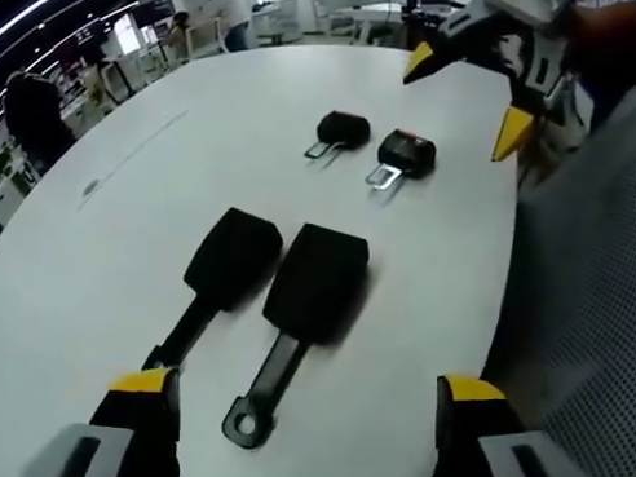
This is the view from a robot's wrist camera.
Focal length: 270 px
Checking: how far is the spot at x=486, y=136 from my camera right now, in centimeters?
approximately 28.4cm
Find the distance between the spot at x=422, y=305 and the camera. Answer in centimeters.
approximately 17.8cm
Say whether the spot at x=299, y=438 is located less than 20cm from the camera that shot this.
yes
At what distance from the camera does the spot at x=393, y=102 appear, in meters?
approximately 0.347m
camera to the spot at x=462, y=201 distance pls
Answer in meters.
approximately 0.228m
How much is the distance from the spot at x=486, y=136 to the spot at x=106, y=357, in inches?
approximately 18.9in
